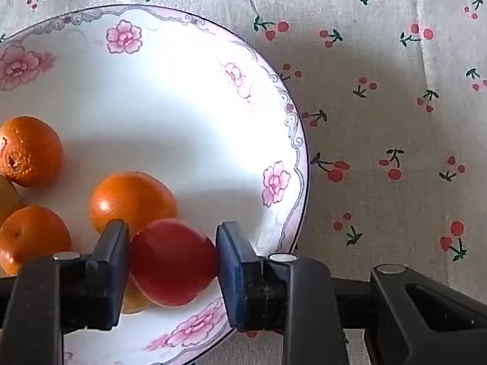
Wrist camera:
1. Is the cherry-print cloth at pixel (436, 121) positioned on the right or on the left of the red fruit at pixel (173, 262), as seen in the image?
1: right
2: left
1
2. In the photo, is the white flowered plate at pixel (139, 106) right or left of the cherry-print cloth at pixel (436, 121)?
1: right
2: left
2
3. In comparison to the red fruit at pixel (173, 262), how is the cherry-print cloth at pixel (436, 121) placed relative to the camera: farther or closer?
1: farther
2: closer
1
4. The white flowered plate at pixel (139, 106) doesn't move, so does the red fruit at pixel (173, 262) have to travel farther from the camera or closer to the camera to get to it?
1: closer
2: farther
2
5. Is the red fruit at pixel (173, 262) small enough across to fit between gripper fingers set to 5 centimeters?
1: Yes
2: No
1
6. If you start at the red fruit at pixel (173, 262) and move toward the cherry-print cloth at pixel (436, 121) in the picture, do you go down or up?
1: down
2: up
2
7. Relative to the photo, should the red fruit at pixel (173, 262) be pushed down or up so it arrives at the white flowered plate at pixel (139, 106)?
1: up
2: down
1
